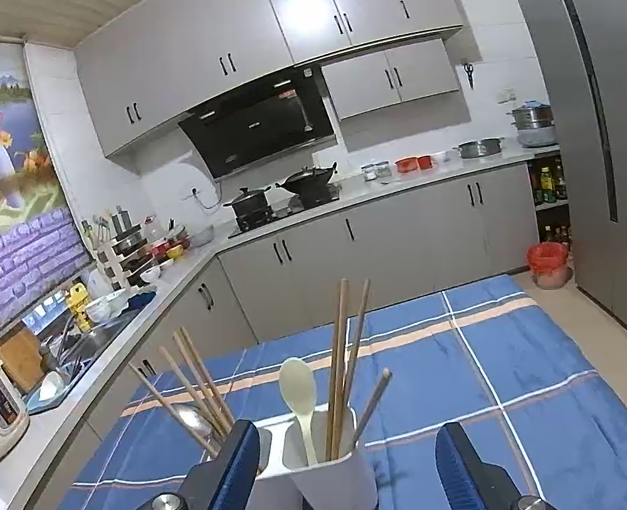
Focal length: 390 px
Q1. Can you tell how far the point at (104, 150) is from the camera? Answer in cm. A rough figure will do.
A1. That's 234 centimeters.

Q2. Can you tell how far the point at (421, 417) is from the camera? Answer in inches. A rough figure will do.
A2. Its depth is about 16 inches.

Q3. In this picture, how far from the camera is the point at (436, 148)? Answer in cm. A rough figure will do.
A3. That's 257 centimeters.

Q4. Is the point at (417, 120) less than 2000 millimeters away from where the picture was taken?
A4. no

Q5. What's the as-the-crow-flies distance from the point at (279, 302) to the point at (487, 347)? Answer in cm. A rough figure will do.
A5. Approximately 198 centimeters.

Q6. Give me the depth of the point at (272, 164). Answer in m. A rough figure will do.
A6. I'd estimate 2.68 meters.

